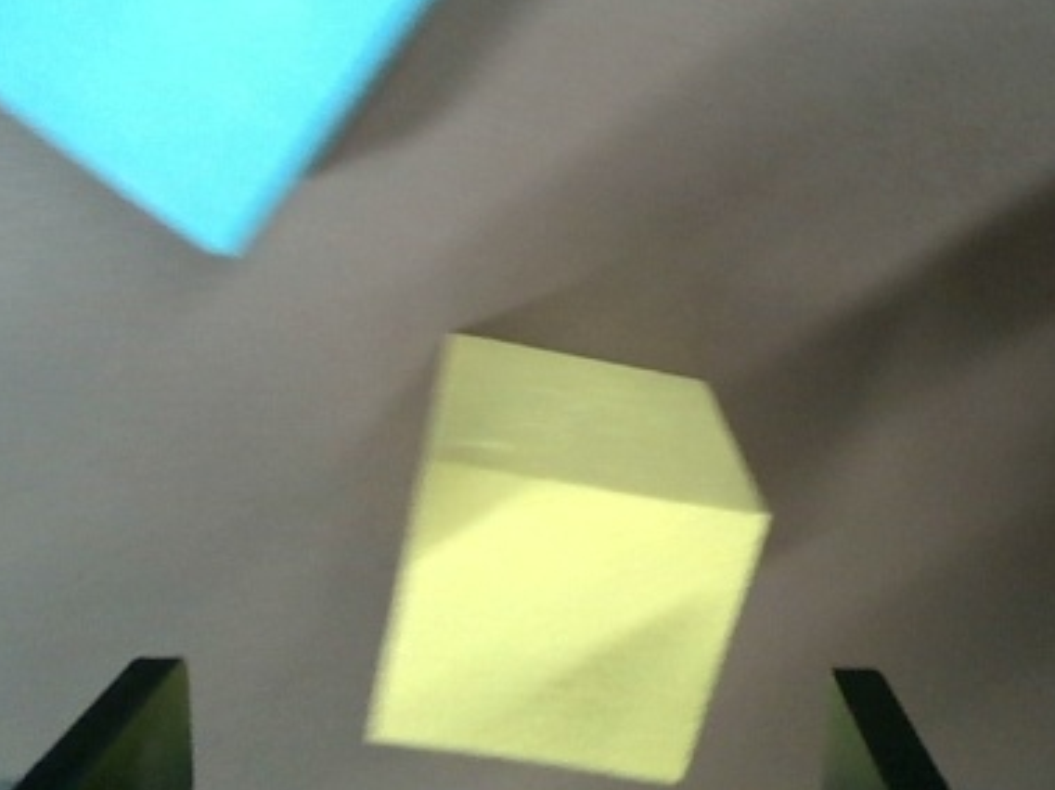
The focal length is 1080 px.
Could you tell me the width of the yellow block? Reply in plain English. 6.0 cm, roughly.
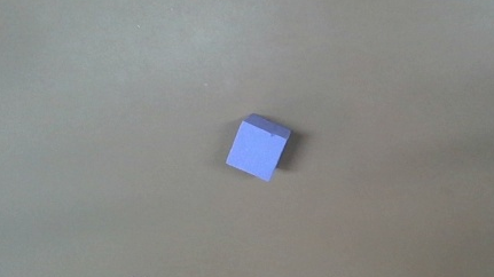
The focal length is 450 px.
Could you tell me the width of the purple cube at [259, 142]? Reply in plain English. 5.8 cm, roughly.
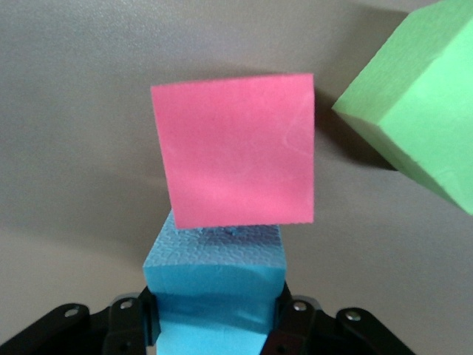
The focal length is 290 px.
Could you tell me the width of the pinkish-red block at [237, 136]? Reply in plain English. 5.9 cm, roughly.
